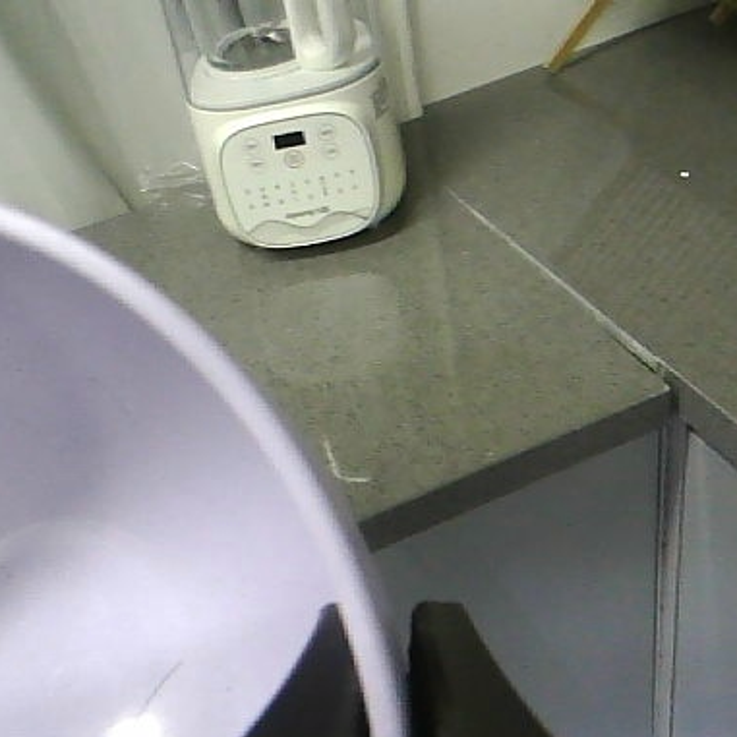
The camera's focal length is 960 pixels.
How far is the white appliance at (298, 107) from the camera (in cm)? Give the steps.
True size ≈ 19.0 cm
Edges: (196, 132), (388, 86)
Apparent size = √((388 − 196)² + (132 − 86)²) = 197 px
Distance = focal length × true size ÷ apparent size = 960 × 19.0 ÷ 197 = 92.6 cm
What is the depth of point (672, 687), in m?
1.029
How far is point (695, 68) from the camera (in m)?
1.168
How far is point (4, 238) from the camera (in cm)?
12.8
